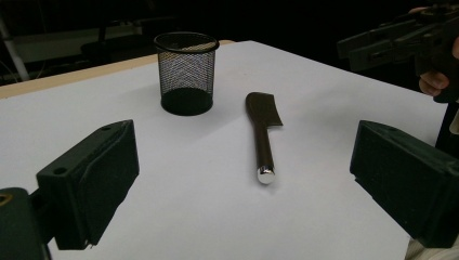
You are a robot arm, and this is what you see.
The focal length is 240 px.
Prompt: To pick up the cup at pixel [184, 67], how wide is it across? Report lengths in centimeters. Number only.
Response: 7.6

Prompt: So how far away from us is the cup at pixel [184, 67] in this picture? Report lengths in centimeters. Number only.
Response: 30.9

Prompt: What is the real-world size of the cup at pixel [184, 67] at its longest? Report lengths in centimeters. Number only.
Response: 12.8

